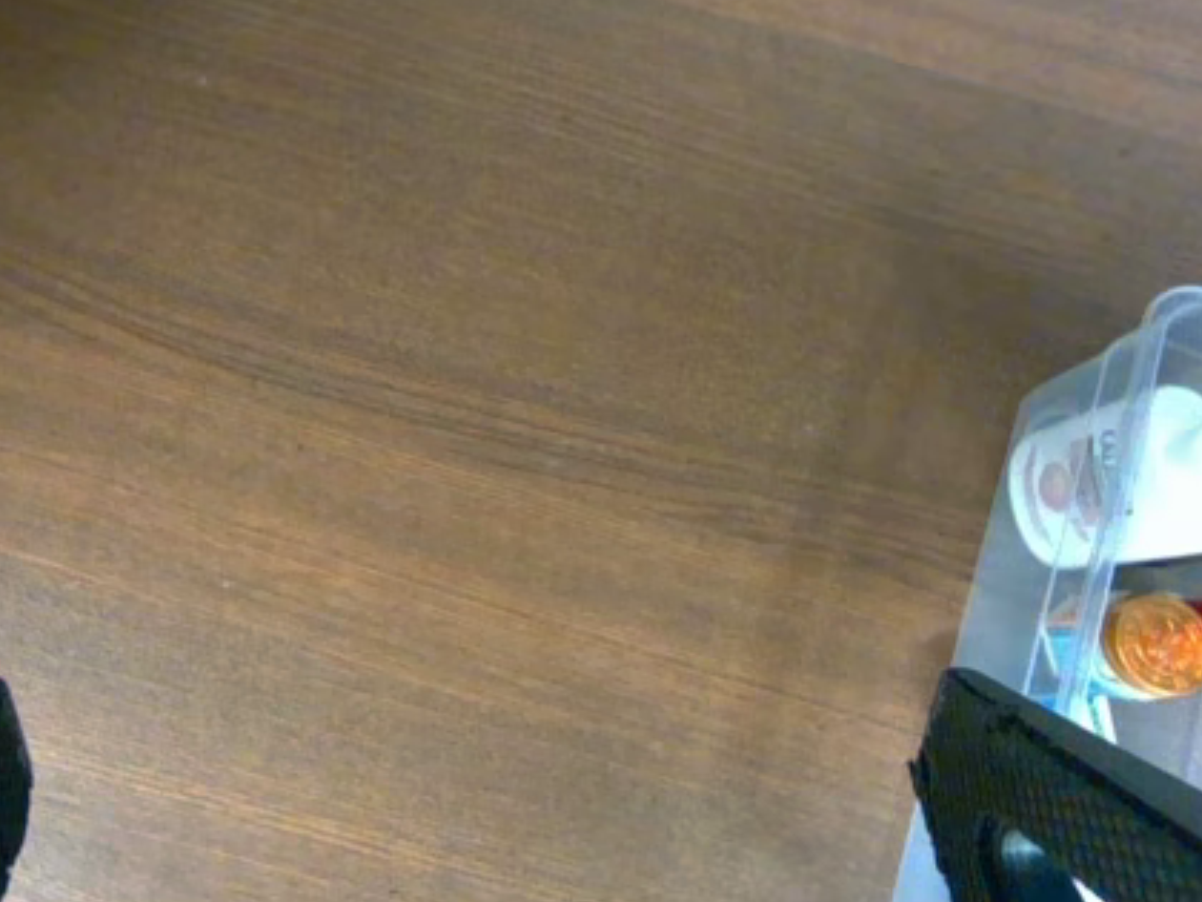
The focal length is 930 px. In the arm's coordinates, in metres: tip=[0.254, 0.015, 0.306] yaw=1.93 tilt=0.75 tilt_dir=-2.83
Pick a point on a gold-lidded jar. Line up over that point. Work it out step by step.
Gold-lidded jar: pixel (1157, 639)
Where the gripper would land: (444, 689)
Gap right in the picture ~ 0.282 m
Gap up in the picture ~ 0.021 m
Picture right, in the arm's axes = (cos(yaw), sin(yaw)) = (cos(1.93), sin(1.93)) = (-0.352, 0.936)
Picture up, in the arm's axes = (-sin(yaw), cos(yaw)) = (-0.936, -0.352)
Move = gap right * picture right + gap up * picture up = 0.282 * (-0.352, 0.936) + 0.021 * (-0.936, -0.352) = (-0.119, 0.257) m
New position = tip + move = (0.254, 0.015) + (-0.119, 0.257) = (0.135, 0.272) m
Length of the move = sqrt((-0.119)**2 + 0.257**2) = 0.283 m
Lined up to begin with (within 0.02 m)? 0.283 >= 0.02, so no
